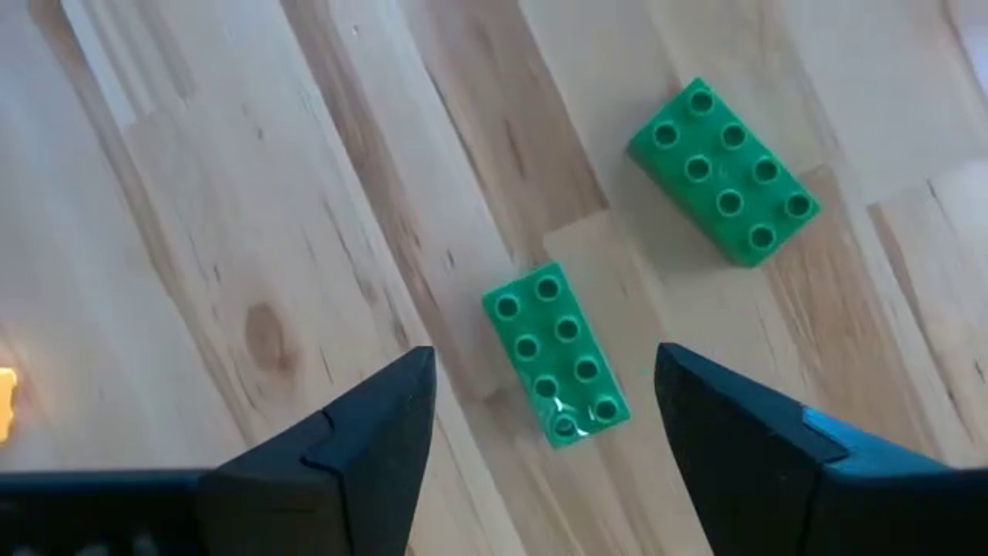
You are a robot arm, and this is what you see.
Quick one: left or right to back the gripper off from the green block located at (698, 149)?

left

So in this shot, is the green block located at (698, 149) right or left of the yellow block located at (8, 403)?

right

The green block located at (698, 149) stays where it is. Does the yellow block located at (8, 403) need to move up or down in the image to get there?

up

